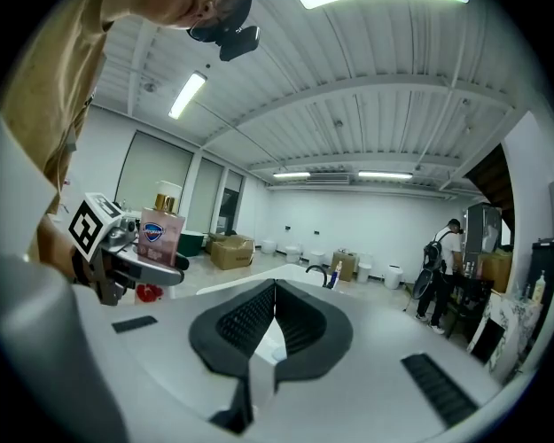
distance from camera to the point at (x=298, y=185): 4382 mm
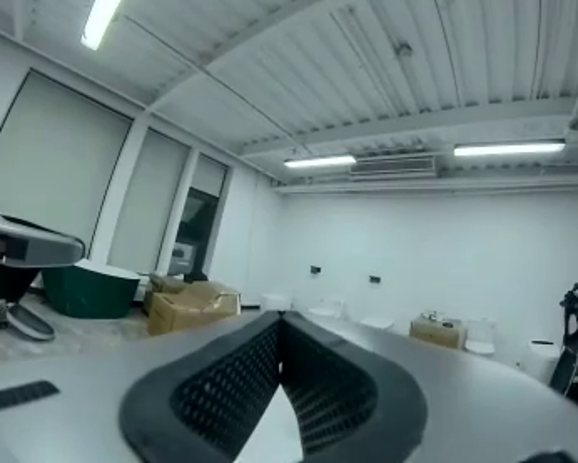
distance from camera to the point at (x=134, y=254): 3372 mm
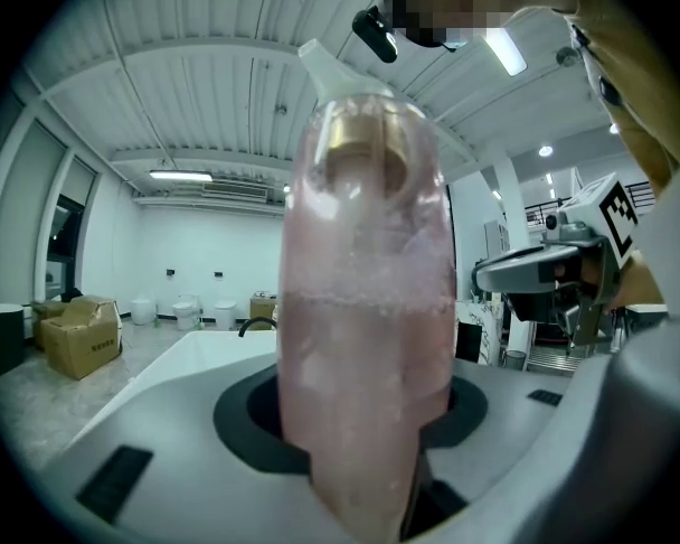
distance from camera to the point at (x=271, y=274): 3657 mm
